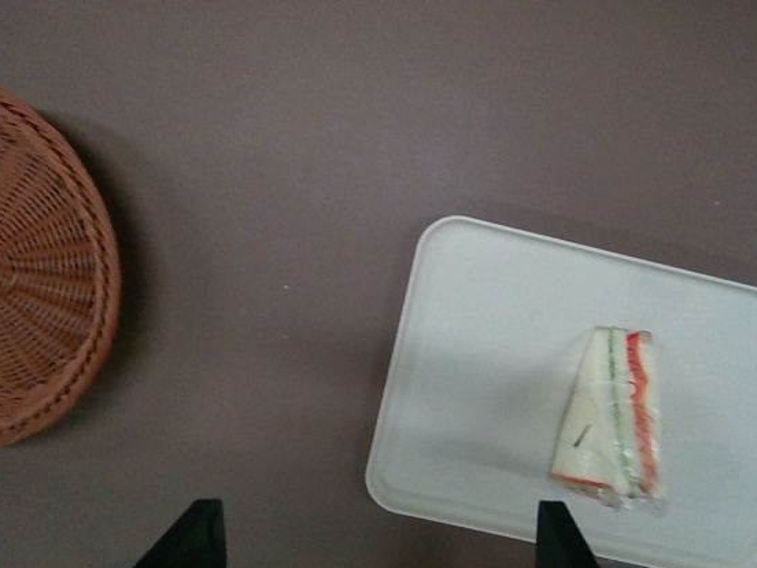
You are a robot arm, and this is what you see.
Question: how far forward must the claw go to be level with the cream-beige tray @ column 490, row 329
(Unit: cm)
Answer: 30.2

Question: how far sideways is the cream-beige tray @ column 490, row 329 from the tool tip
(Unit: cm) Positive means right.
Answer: +7.0

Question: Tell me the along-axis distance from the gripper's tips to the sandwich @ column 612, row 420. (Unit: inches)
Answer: 11.2

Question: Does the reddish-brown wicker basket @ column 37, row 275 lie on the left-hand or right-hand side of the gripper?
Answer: left

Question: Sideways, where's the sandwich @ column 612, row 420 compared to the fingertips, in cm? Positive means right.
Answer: +17.5

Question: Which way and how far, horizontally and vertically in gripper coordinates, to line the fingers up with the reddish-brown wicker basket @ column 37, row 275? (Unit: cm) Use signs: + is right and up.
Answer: (-31.0, +5.6)

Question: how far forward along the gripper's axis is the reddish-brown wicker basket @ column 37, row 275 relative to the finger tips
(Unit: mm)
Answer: 293

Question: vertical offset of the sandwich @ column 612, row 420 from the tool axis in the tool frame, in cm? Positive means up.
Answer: -6.8

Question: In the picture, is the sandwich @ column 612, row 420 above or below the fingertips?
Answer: above

